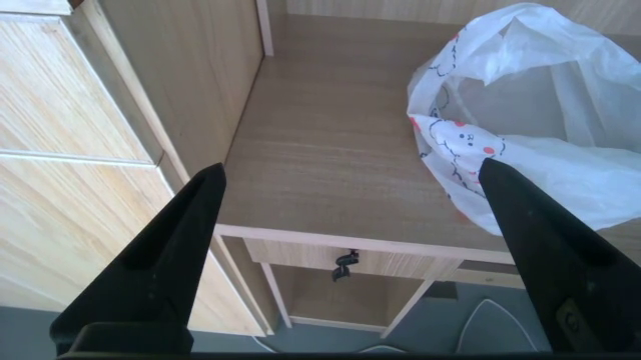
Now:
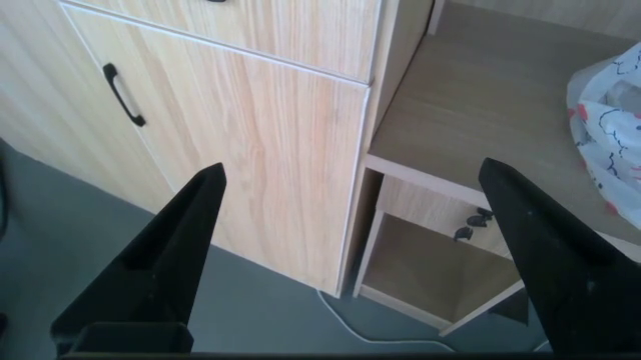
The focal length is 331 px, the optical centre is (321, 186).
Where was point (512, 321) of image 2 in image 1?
[442, 299]
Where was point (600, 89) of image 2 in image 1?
[428, 95]
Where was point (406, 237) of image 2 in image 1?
hidden
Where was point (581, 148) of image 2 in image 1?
[425, 159]
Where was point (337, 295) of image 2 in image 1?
[268, 333]
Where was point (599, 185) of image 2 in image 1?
[448, 195]
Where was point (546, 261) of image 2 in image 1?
on the gripper
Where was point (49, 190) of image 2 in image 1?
out of view
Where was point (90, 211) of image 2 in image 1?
out of view
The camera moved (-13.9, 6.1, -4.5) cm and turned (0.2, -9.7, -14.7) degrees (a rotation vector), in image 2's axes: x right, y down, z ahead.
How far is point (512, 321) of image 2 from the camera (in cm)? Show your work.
Same point in image 1: (442, 299)
Lens distortion: small
Without the rotation = (442, 299) rotated by (-0.2, 9.7, 14.7) degrees = (473, 345)
Parallax in x = 473 − 512 = -39 px
Pixels from centre = 473 − 321 = 152 px
Depth = (focal length × move right − pixels from centre × move ahead) ÷ parallax = (331 × (-13.9) − 152 × (-4.5)) ÷ (-39) = (-4600.9 − (-684)) ÷ (-39) = -3916.9 ÷ (-39) = 100.4 cm
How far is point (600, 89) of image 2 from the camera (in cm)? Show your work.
Same point in image 1: (428, 95)
Lens distortion: small
Without the rotation = (428, 95) rotated by (-0.2, 9.7, 14.7) degrees = (515, 129)
Parallax in x = 515 − 600 = -85 px
Pixels from centre = 515 − 321 = 194 px
Depth = (focal length × move right − pixels from centre × move ahead) ÷ parallax = (331 × (-13.9) − 194 × (-4.5)) ÷ (-85) = (-4600.9 − (-873)) ÷ (-85) = -3727.9 ÷ (-85) = 43.9 cm
